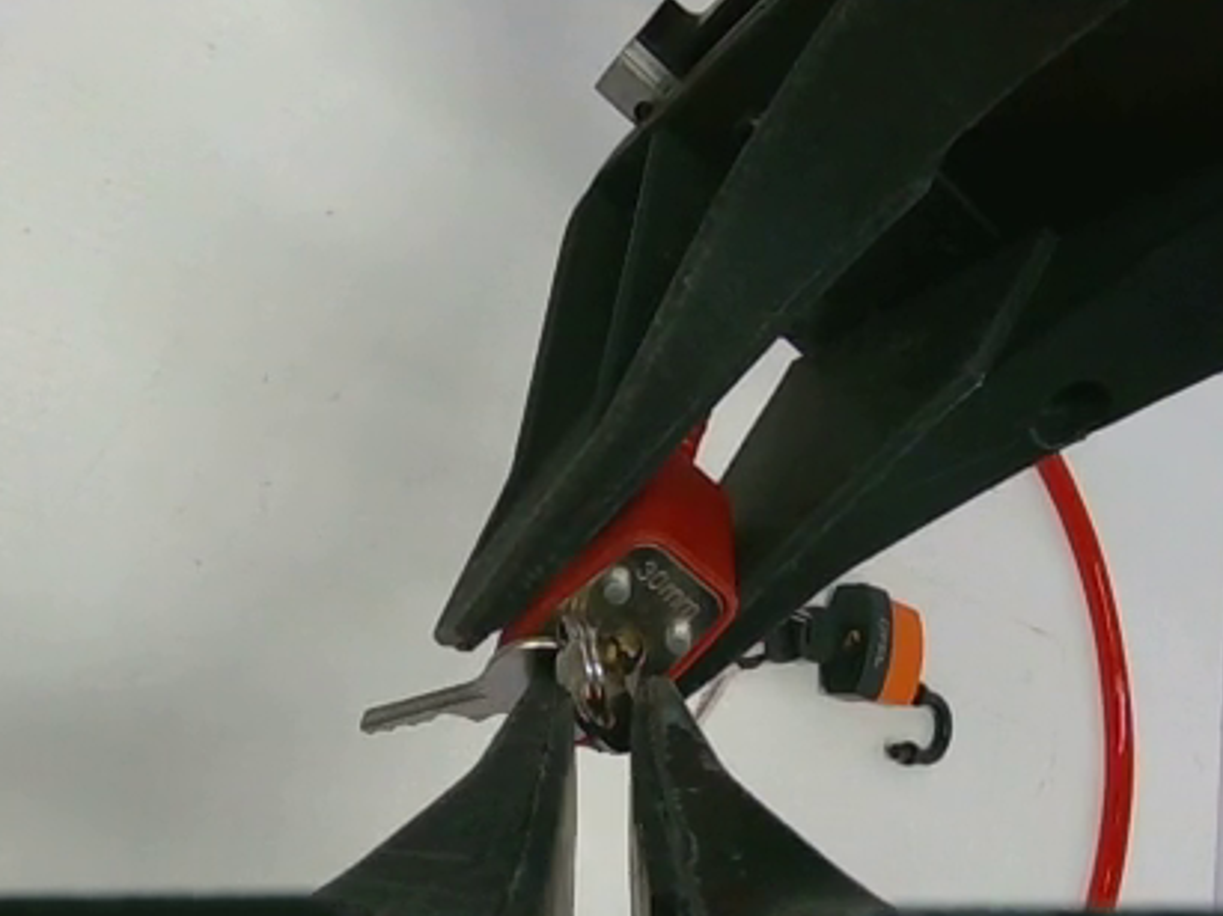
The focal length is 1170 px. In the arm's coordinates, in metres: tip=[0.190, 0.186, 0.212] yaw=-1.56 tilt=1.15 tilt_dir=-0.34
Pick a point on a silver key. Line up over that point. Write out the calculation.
Silver key: pixel (522, 661)
Going straight down, the gripper lands at: (141, 731)
Error right in the image ≈ -0.009 m (measured parallel to the ground, though from here the point appears right of the landing spot)
Error up in the image ≈ 0.005 m
Image right, in the arm's axes = (cos(yaw), sin(yaw)) = (cos(-1.56), sin(-1.56)) = (0.011, -1.000)
Image up, in the arm's axes = (-sin(yaw), cos(yaw)) = (1.000, 0.011)
Move = error right * image right + error up * image up = -0.009 * (0.011, -1.000) + 0.005 * (1.000, 0.011) = (0.005, 0.009) m
Goal = tip + move = (0.190, 0.186) + (0.005, 0.009) = (0.195, 0.195) m
Distance to move = sqrt(0.005^2 + 0.009^2) = 0.010 m
Lined up before the move (within 0.02 m)? 0.010 < 0.02, so yes
